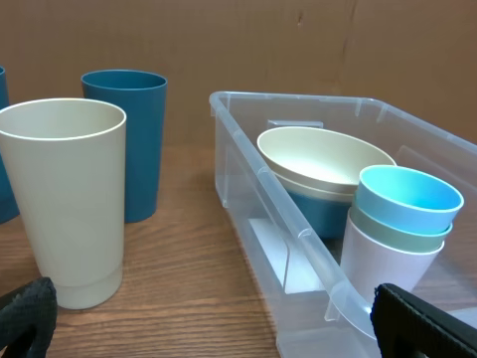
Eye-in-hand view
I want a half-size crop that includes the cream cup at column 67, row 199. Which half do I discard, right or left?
right
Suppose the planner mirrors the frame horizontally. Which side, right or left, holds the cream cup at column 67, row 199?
right
